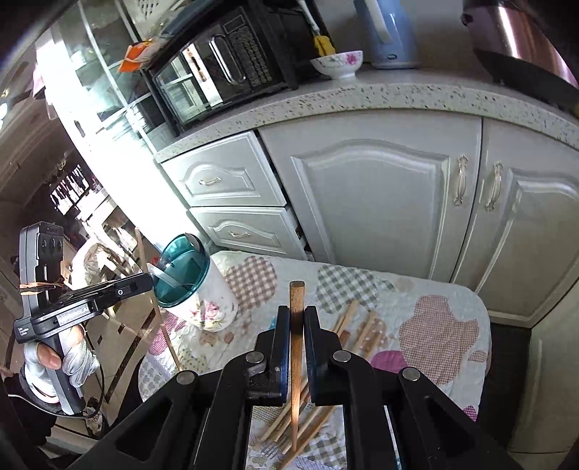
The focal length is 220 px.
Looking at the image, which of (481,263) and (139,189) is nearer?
(481,263)

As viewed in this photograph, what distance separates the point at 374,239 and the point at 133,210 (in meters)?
0.80

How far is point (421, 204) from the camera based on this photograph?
15.39 inches

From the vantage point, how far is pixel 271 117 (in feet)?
1.20

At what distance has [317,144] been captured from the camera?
1.308 ft

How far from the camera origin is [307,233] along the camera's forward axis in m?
0.65

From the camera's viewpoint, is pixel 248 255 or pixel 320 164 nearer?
pixel 320 164

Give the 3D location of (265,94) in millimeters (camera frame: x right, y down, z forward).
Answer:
(-73, -440, 485)

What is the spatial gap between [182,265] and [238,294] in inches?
4.71

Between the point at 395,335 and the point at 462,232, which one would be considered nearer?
the point at 395,335

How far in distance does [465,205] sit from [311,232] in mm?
421

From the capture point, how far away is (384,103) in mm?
257

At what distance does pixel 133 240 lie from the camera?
7.370 ft

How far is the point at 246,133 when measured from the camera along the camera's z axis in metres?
0.42

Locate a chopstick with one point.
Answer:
[297,362]

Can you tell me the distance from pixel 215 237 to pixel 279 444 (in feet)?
2.63

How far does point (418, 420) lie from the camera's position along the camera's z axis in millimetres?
43

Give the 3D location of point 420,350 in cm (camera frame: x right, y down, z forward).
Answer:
(17.2, 12.5, 24.3)
